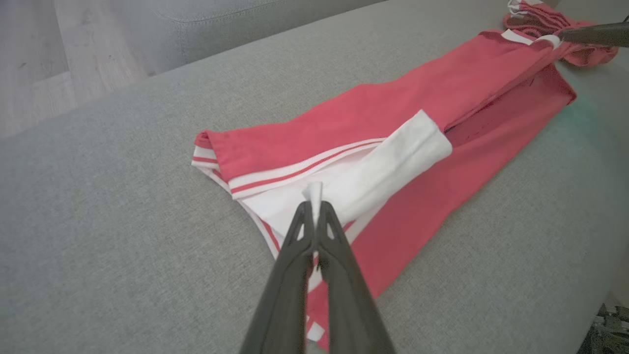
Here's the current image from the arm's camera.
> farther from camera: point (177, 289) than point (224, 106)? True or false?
false
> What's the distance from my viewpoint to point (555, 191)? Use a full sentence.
Relative to the camera, point (555, 191) sits at a depth of 9.2 in.
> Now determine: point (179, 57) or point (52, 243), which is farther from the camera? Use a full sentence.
From the camera's viewpoint, the farther of point (179, 57) and point (52, 243) is point (179, 57).
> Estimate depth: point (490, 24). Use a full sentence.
The distance between the lens and point (490, 24) is 15.2 in.
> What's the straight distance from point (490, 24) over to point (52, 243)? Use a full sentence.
Point (52, 243) lies at a distance from point (490, 24) of about 24.6 in.
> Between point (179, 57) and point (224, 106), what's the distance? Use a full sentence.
The straight-line distance between point (179, 57) and point (224, 106) is 11.6 in.
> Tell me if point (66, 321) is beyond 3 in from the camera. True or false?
true
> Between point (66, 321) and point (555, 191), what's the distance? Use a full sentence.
The estimated distance from point (555, 191) to point (66, 321) is 16.7 in.
